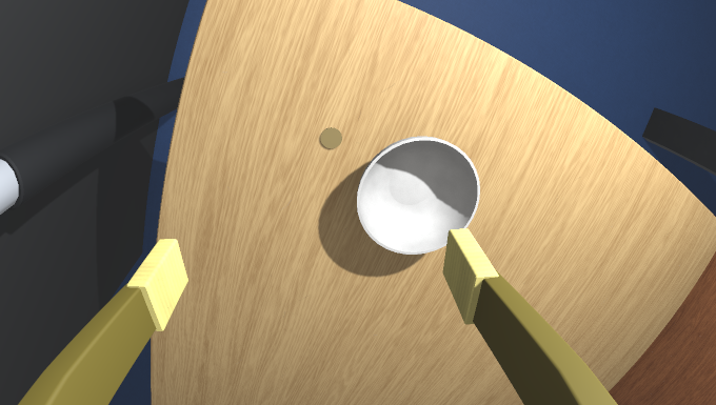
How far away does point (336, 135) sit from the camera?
39.4 cm

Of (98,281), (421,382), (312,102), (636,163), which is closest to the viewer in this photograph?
(312,102)

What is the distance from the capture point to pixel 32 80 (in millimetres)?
419

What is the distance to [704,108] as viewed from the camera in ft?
4.230

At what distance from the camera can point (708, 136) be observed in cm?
96.9

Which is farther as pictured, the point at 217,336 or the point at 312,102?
the point at 217,336

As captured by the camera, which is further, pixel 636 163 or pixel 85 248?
pixel 85 248

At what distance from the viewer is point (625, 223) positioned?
0.490 m

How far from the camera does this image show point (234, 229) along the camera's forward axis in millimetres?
432

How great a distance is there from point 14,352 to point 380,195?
81.1cm

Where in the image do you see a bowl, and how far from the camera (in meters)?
[417,195], 0.431 meters

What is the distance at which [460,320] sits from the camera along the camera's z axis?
0.530m

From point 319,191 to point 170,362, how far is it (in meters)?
0.403

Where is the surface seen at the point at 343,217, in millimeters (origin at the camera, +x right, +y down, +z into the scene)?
(-17, 18, 439)

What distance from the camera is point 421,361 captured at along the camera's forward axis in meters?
0.562

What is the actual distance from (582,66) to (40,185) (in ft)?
5.361

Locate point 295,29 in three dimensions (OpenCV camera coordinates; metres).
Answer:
(-0.062, -0.177, 0.345)

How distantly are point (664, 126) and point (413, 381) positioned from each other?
1534 mm

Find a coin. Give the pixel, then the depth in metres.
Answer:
(331, 138), 0.395 metres
